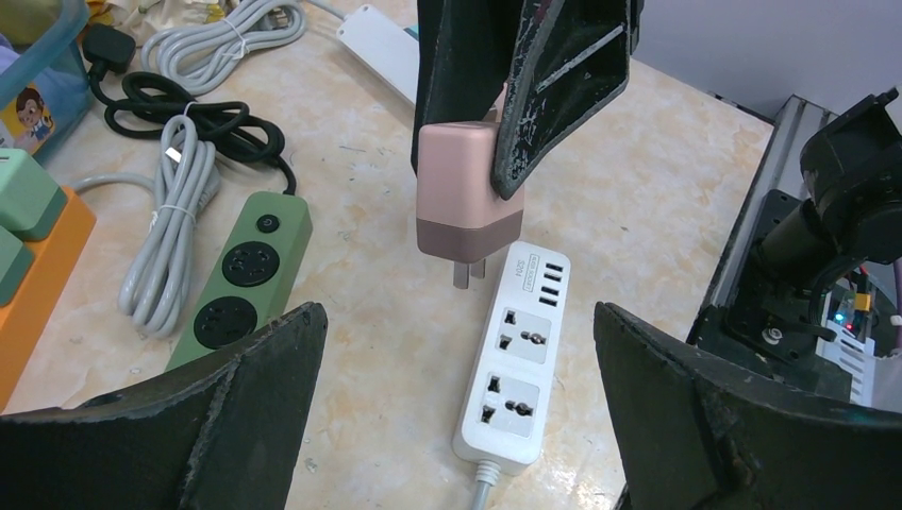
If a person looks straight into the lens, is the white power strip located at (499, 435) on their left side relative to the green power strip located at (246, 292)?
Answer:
yes
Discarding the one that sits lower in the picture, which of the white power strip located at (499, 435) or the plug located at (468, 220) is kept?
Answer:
the plug
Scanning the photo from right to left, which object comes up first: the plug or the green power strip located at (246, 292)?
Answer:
the plug
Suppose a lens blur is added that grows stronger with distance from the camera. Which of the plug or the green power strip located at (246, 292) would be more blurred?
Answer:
the green power strip
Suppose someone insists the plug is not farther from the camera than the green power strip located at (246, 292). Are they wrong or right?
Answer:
right
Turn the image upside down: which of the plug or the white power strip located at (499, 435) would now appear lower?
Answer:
the plug
